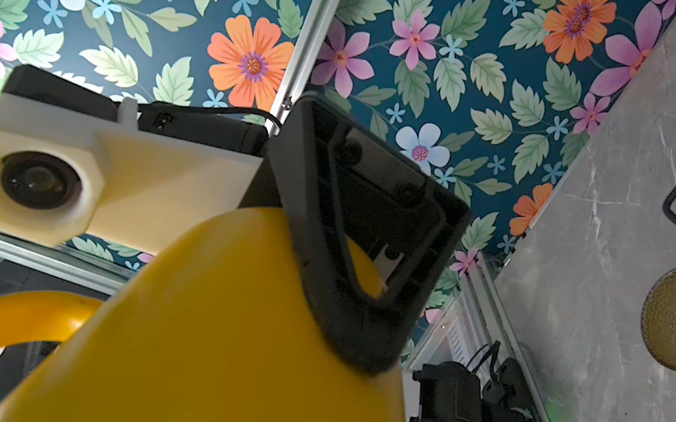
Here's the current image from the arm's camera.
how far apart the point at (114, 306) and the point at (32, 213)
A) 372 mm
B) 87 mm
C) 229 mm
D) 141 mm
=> B)
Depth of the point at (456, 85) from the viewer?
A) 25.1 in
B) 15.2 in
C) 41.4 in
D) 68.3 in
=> A)
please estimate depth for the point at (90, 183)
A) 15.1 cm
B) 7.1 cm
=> A)
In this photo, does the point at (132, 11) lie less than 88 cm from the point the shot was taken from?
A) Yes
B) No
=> A)
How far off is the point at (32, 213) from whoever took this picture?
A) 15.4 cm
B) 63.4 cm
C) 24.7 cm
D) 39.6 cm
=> A)
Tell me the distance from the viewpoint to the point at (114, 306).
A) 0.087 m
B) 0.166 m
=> A)
